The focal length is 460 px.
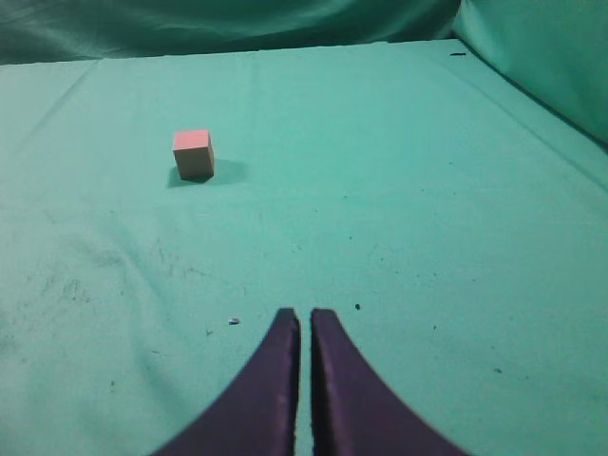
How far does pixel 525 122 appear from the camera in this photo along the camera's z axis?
461 millimetres

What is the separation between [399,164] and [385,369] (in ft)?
0.679

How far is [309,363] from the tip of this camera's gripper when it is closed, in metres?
0.150

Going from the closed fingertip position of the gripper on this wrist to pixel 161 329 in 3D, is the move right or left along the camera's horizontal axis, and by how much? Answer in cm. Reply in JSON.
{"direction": "left", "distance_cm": 8.8}

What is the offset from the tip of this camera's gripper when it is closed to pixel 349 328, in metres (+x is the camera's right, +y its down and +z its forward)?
(0.027, 0.045, 0.159)

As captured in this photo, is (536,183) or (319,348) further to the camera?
(536,183)

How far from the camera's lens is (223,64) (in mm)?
628

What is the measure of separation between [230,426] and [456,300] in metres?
0.248

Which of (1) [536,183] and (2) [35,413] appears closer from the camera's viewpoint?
(2) [35,413]

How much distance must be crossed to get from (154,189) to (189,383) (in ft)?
0.662

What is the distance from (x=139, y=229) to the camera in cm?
36.6

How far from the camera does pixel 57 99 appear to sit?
0.573 m

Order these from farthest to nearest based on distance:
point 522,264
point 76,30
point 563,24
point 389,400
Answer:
point 76,30 > point 563,24 > point 522,264 > point 389,400

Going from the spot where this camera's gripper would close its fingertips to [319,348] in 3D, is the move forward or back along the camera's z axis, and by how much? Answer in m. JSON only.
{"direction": "back", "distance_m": 0.027}

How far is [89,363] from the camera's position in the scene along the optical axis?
0.272 metres

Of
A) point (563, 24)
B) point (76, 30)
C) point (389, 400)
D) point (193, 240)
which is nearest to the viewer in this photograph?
point (389, 400)

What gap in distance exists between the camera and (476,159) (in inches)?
16.31

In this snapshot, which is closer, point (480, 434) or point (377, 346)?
point (480, 434)

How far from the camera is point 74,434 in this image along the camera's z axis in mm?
238

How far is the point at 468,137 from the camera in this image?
1.456 ft

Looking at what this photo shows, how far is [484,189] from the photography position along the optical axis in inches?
14.92

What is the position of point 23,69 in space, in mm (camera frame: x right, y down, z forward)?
(-394, -197, 655)

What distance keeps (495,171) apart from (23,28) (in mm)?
618

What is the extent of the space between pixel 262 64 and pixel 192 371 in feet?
1.497

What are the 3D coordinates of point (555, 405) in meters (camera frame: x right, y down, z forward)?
(0.125, 0.097, 0.235)

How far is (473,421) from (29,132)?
0.509 m

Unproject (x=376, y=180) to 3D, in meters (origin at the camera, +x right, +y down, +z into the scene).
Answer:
(0.060, -0.026, 0.399)
